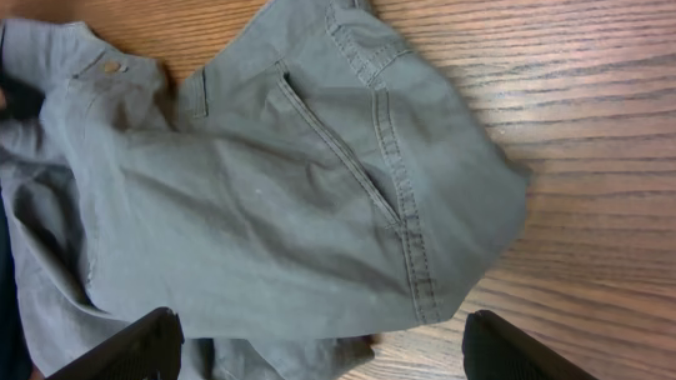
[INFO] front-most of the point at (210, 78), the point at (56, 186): point at (210, 78)
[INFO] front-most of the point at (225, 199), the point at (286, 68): point at (225, 199)
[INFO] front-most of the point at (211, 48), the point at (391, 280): point at (391, 280)
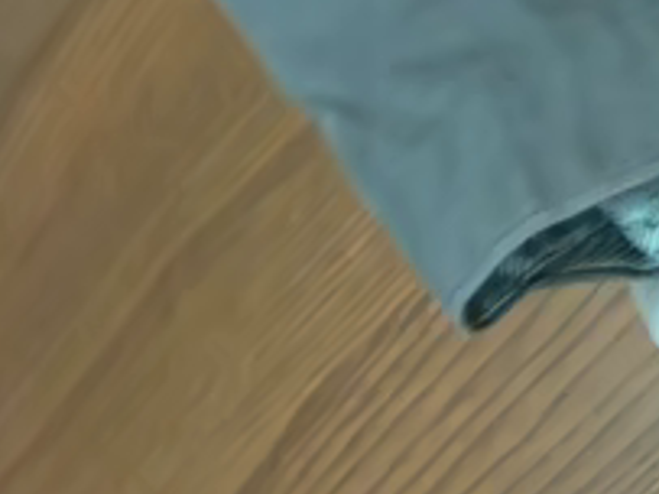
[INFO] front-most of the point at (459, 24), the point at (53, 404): point at (459, 24)
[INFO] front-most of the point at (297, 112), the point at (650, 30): point at (650, 30)
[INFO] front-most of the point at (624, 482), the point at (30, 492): point at (624, 482)
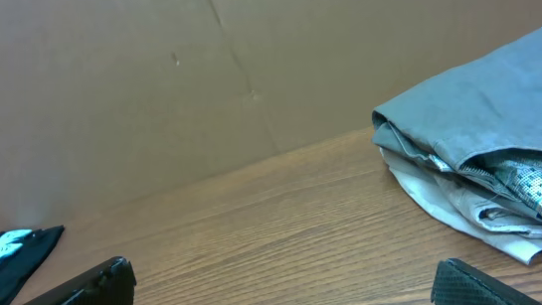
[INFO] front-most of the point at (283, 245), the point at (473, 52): point at (283, 245)
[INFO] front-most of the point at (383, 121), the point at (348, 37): point at (383, 121)
